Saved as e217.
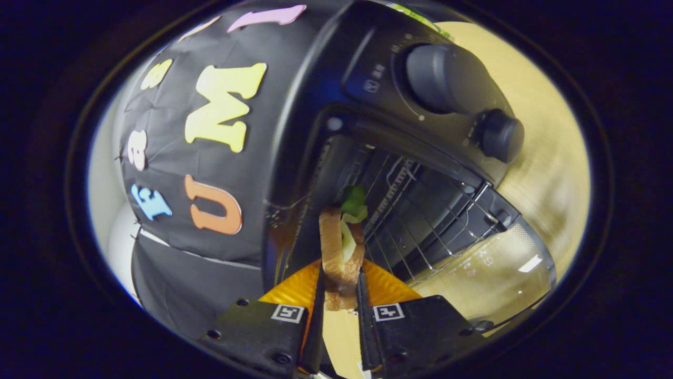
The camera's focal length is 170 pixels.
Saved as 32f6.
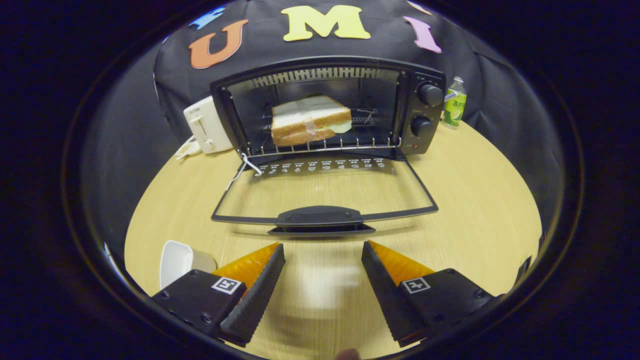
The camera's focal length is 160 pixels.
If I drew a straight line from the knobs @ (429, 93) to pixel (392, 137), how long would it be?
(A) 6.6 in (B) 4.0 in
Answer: B
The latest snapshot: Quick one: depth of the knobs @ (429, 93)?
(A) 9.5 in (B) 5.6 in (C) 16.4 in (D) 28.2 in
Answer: B
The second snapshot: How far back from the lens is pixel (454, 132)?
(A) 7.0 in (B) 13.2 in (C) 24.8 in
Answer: B
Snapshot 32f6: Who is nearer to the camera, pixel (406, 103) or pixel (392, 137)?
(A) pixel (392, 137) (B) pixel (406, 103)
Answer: B
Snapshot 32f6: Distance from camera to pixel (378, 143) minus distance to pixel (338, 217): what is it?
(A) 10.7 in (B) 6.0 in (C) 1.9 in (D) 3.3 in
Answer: D
